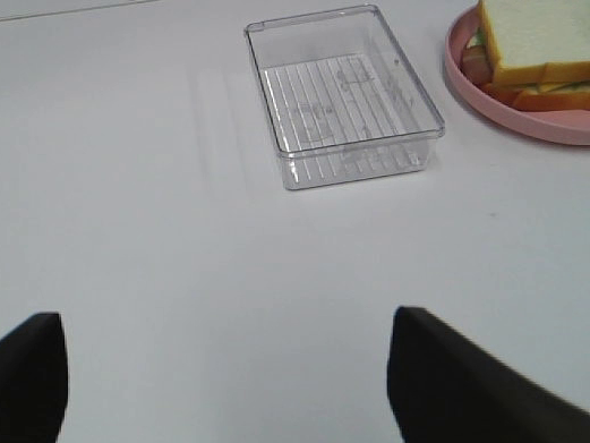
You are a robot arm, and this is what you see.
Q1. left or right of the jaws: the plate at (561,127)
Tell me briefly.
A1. Right.

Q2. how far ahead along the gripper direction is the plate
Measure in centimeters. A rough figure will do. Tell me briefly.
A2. Looks like 35 cm.

